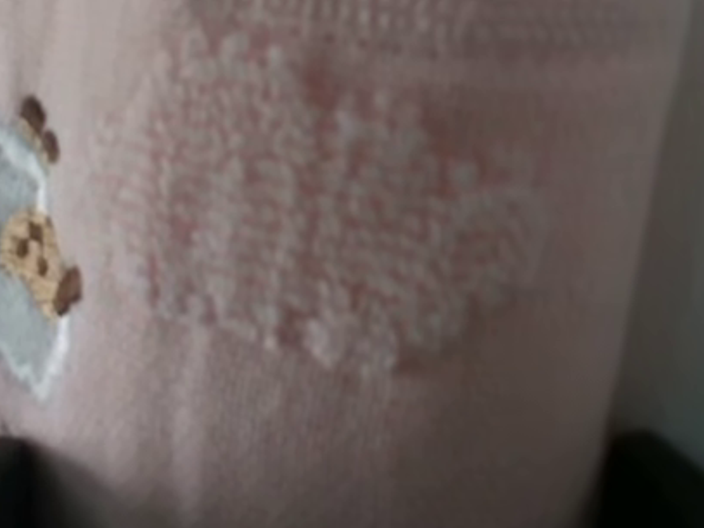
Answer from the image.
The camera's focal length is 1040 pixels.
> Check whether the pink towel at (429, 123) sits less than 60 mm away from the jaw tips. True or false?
True
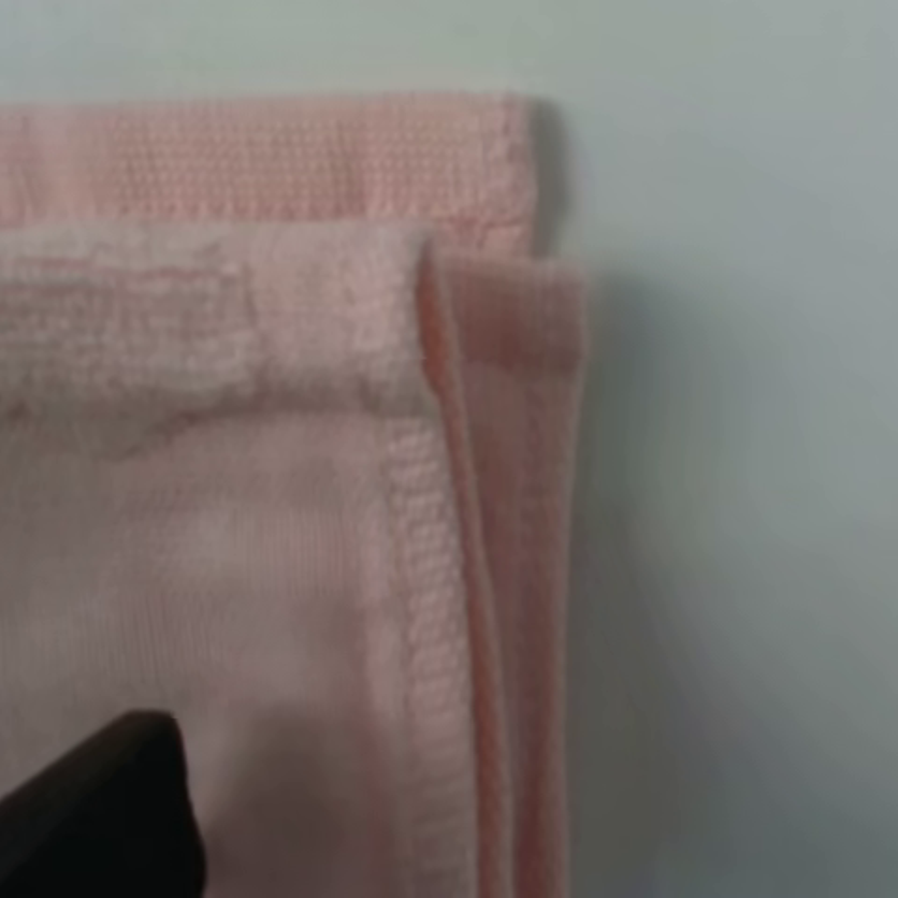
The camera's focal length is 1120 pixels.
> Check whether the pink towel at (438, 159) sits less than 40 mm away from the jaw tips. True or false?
False
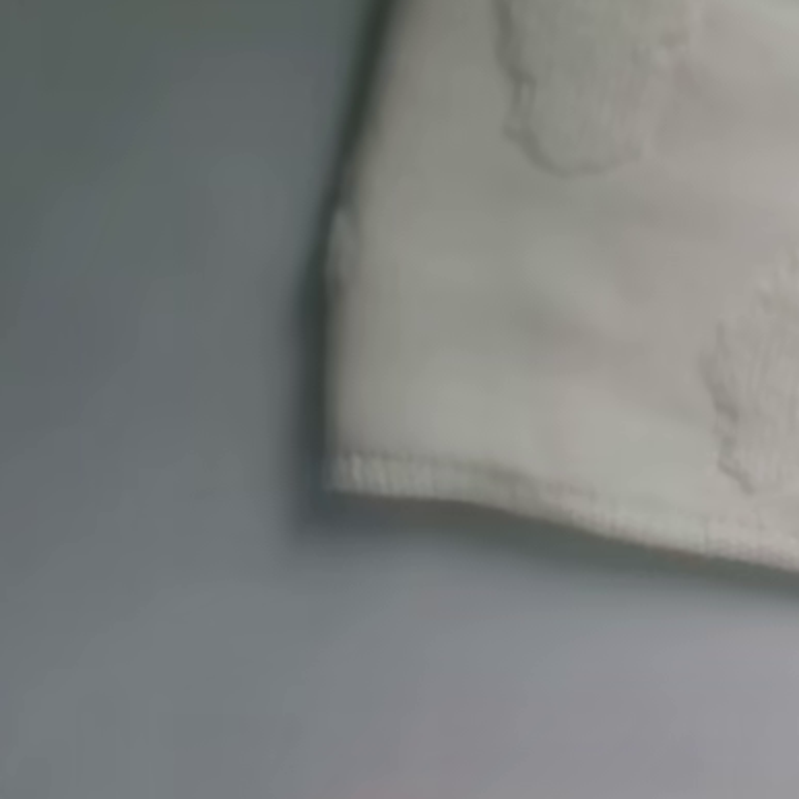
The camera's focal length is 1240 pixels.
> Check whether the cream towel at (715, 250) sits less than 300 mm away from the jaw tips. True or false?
True
